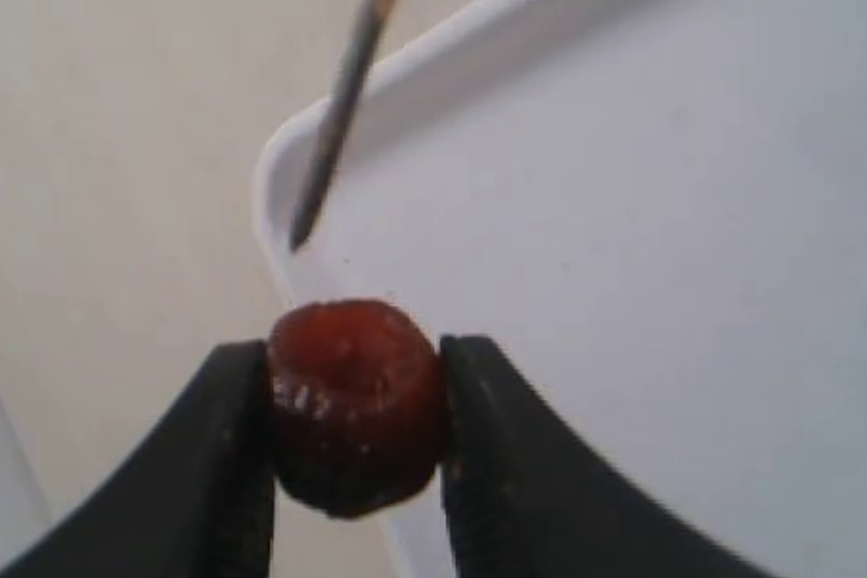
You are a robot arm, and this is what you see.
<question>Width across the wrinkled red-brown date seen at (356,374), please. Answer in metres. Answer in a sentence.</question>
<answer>Width-wise, the wrinkled red-brown date seen at (356,374) comes in at 0.019 metres.</answer>
